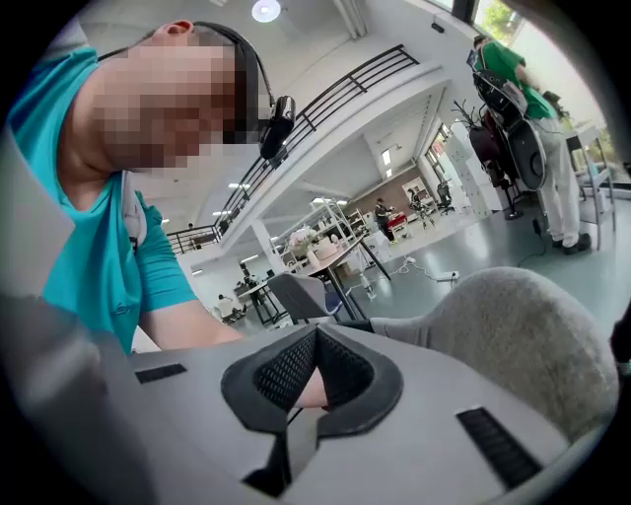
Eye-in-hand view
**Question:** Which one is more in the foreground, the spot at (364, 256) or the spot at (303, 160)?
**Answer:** spot at (303, 160)

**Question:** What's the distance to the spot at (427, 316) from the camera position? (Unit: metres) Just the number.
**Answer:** 0.20

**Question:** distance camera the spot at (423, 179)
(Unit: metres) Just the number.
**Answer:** 4.89

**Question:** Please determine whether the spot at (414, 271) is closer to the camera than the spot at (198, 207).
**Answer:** Yes

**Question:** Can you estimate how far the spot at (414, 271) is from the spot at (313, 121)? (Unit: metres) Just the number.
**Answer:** 3.44

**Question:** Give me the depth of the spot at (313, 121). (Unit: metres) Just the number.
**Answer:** 2.60

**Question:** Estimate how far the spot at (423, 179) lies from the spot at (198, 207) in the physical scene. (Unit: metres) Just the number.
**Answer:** 9.77

